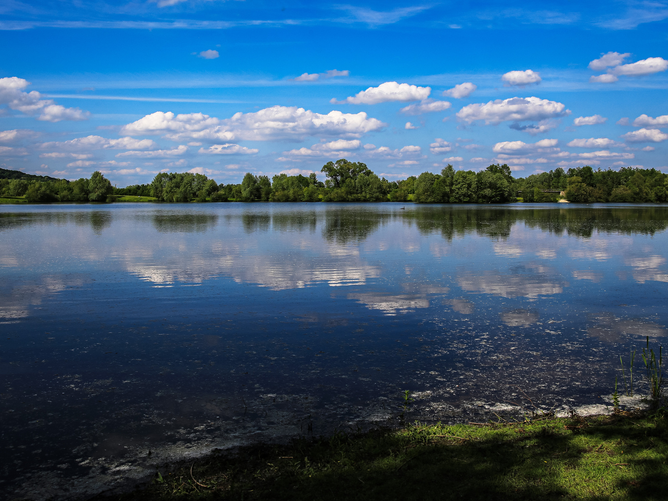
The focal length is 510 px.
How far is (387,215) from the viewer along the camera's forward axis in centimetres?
6822

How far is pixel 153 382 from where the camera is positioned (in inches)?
302

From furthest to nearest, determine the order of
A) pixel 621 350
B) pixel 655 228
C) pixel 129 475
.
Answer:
pixel 655 228
pixel 621 350
pixel 129 475

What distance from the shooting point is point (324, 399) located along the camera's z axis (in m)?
7.05

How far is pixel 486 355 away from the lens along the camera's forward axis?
29.8ft

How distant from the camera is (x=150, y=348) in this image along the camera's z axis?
9.39 m

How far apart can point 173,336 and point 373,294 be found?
19.7ft

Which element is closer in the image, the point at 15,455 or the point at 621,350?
the point at 15,455

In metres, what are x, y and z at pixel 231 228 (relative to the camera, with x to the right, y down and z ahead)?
(-8.38, -1.80, 41.47)

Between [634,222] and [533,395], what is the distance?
154ft

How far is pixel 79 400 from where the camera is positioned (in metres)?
7.05

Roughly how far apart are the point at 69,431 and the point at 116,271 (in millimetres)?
13220

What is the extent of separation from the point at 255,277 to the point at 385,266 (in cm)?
531

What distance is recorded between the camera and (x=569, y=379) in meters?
7.93

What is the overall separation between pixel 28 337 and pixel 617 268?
19.0 meters

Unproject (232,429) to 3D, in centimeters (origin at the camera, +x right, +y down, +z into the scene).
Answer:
(-124, 218, 617)

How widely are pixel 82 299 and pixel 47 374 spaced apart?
237 inches

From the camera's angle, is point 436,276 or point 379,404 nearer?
point 379,404

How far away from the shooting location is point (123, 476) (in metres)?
5.15

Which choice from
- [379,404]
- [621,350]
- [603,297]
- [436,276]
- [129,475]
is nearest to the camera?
[129,475]

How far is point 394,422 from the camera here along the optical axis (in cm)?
633

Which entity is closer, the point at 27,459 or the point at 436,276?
the point at 27,459

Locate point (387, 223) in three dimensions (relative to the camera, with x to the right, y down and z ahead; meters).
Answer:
(4.92, -2.47, 47.53)
